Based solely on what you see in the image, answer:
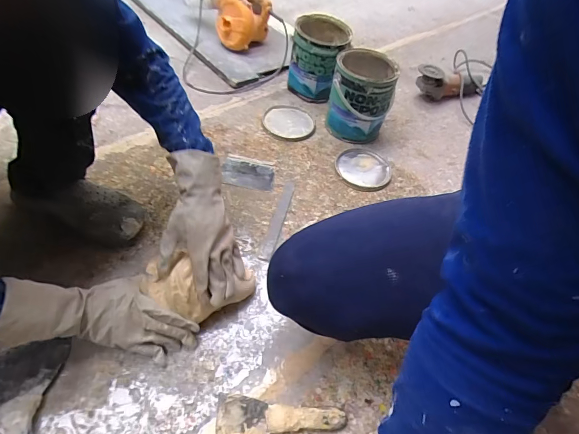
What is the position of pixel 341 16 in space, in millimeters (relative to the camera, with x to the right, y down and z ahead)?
(276, -1048, 1794)

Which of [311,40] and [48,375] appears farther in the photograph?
[311,40]

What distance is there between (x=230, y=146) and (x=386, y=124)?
19.73 inches

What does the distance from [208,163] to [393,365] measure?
1.584ft

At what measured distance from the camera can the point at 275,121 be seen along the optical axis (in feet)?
3.357

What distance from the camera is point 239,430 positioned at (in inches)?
20.29

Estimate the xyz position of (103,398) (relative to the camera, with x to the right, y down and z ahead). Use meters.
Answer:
(-0.280, 0.276, 0.543)

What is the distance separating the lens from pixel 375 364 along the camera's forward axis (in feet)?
1.973

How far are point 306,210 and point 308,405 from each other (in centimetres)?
41.2

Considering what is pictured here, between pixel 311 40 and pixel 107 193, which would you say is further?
pixel 311 40

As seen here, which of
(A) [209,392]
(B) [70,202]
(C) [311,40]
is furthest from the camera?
(C) [311,40]

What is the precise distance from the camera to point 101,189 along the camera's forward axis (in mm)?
758

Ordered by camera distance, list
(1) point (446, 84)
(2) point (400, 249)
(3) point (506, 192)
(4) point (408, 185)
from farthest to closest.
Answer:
1. (1) point (446, 84)
2. (4) point (408, 185)
3. (2) point (400, 249)
4. (3) point (506, 192)

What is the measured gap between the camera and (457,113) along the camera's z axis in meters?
1.206

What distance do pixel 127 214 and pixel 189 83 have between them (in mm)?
662

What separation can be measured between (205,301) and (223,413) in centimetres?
17.1

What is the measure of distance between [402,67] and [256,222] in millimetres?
1065

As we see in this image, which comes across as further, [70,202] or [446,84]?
[446,84]

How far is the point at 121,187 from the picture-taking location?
0.842 m

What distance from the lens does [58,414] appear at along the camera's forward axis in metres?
0.528

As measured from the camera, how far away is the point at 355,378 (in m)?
0.583

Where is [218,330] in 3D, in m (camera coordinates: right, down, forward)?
(-0.123, 0.202, 0.623)

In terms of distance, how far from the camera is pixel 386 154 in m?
0.987
